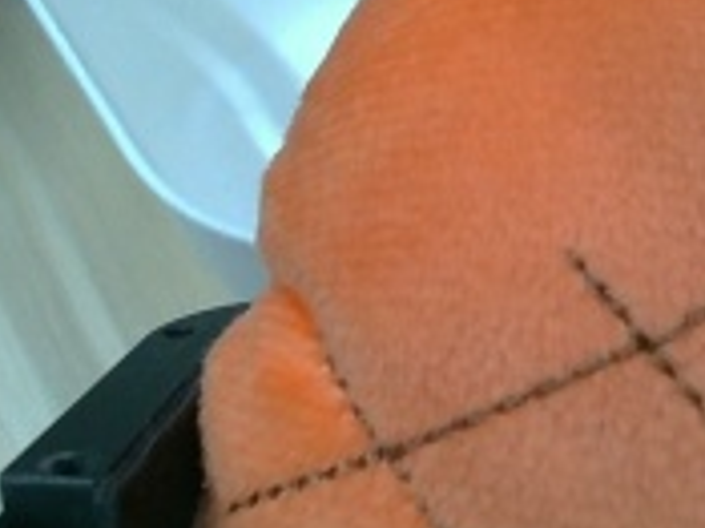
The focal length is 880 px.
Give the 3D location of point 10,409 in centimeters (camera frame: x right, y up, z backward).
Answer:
(-10.7, -4.6, -29.7)

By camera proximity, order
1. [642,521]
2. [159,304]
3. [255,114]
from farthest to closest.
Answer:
[255,114] > [159,304] > [642,521]

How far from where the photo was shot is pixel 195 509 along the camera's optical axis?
0.08 m

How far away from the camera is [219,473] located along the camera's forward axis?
72 mm

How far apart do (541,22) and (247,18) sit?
28.5cm

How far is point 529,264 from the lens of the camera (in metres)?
0.06

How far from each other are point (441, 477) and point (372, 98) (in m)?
0.03

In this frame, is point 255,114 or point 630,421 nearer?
point 630,421

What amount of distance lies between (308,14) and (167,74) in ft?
0.19

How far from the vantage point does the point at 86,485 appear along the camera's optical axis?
2.62 inches

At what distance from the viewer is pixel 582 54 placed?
61 mm

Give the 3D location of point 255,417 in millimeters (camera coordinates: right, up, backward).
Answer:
(-7, -12, -69)

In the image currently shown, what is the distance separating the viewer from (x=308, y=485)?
6.5 centimetres

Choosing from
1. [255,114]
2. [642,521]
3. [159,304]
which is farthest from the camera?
[255,114]

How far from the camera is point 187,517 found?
0.08 m

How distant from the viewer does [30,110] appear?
0.35m

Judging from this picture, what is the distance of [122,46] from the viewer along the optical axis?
0.30 metres

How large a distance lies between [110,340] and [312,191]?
0.815 ft

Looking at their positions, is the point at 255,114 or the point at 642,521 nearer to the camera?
the point at 642,521

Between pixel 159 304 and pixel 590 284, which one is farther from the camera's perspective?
pixel 159 304

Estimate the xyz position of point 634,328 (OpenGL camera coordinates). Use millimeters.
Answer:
(19, -4, -57)
